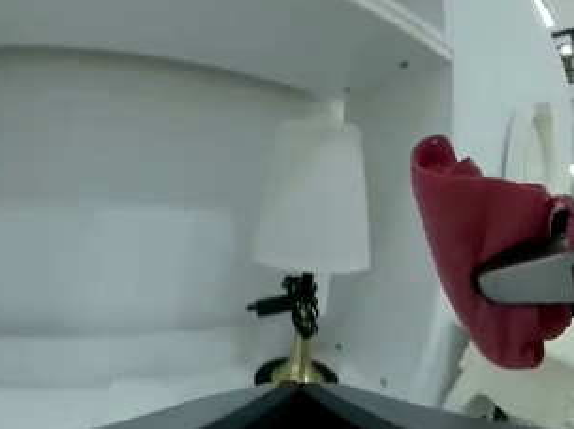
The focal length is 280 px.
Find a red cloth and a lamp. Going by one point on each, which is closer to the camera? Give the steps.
Red cloth: at (475, 217), depth ≈ 14.4 cm
Lamp: at (313, 222), depth ≈ 31.3 cm
Depths: 14.4 < 31.3
Answer: red cloth
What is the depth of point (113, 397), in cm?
32.8
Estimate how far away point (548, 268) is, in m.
0.117
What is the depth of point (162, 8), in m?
0.232
